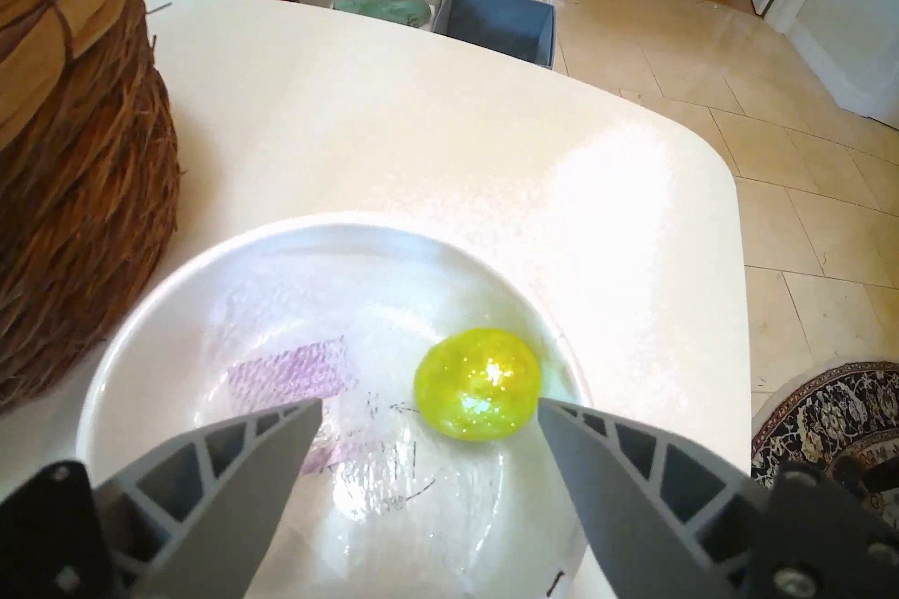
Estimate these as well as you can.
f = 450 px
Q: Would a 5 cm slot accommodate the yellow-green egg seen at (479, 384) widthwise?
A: yep
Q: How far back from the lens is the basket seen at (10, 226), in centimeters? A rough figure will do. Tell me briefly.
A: Looks like 10 cm.
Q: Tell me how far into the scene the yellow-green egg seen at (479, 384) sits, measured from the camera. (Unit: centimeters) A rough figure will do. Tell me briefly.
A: Roughly 13 cm.
